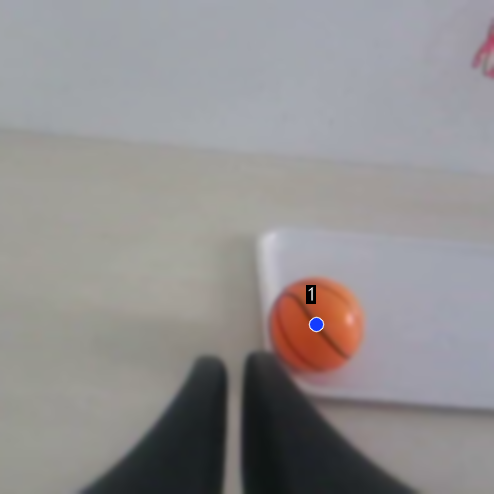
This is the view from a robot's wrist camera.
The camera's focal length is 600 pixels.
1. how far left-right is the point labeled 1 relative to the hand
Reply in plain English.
I need to move sideways to line up with the point labeled 1, and the move is 4.7 centimeters right.
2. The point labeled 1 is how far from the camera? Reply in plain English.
Along the camera's viewing axis, the point labeled 1 is 35.5 centimeters out.
